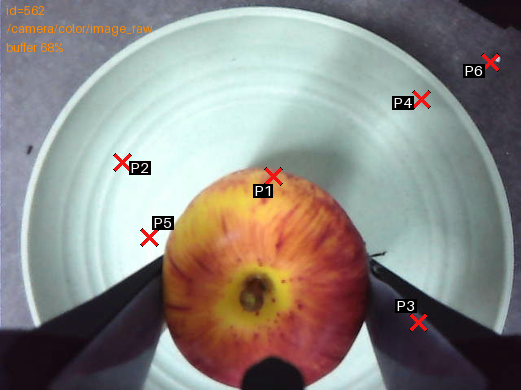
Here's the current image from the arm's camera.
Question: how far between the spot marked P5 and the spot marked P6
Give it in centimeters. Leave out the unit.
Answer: 16.9

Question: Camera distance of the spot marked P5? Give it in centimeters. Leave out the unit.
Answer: 17.4

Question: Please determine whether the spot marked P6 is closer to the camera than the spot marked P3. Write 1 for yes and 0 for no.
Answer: 0

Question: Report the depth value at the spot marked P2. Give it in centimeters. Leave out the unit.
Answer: 16.7

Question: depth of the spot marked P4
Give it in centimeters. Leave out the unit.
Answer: 14.6

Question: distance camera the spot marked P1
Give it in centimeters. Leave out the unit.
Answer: 10.7

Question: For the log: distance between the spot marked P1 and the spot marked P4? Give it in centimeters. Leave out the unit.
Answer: 7.8

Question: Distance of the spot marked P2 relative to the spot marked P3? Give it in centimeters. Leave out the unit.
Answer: 13.5

